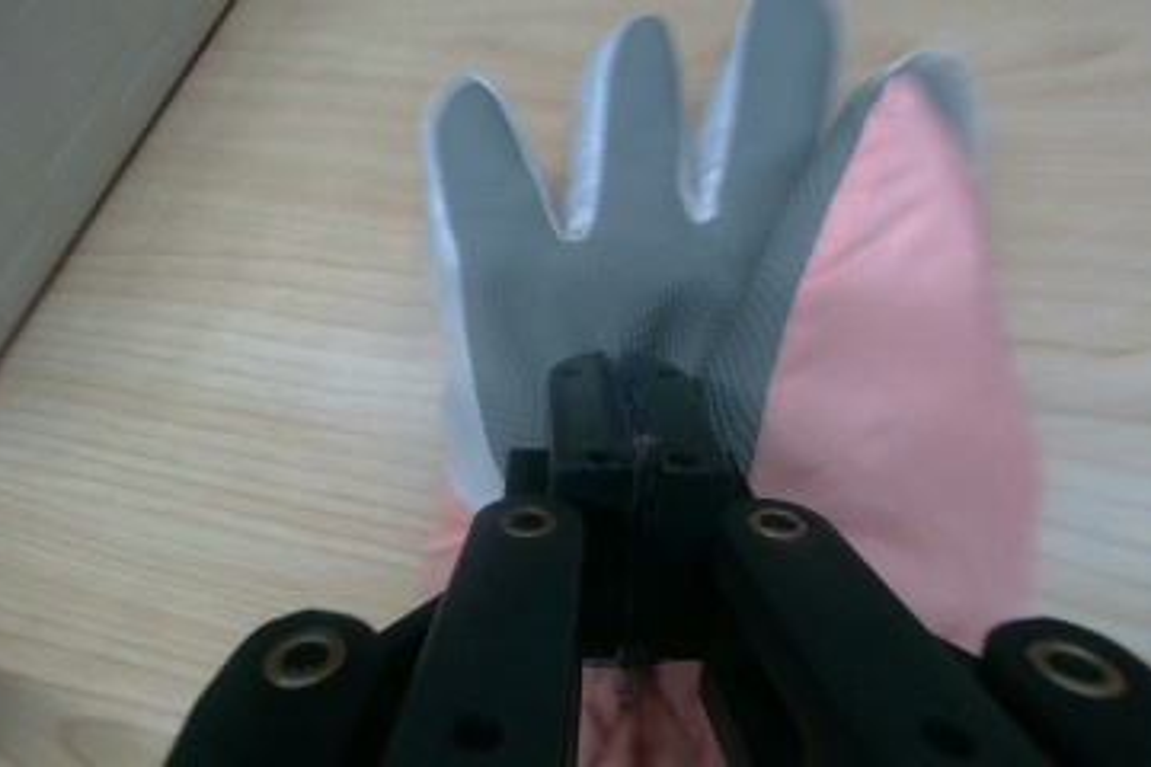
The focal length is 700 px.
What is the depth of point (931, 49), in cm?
19.5
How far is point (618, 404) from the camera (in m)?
0.096
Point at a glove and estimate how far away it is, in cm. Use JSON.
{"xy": [765, 257], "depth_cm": 16.3}
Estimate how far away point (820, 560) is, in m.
0.067
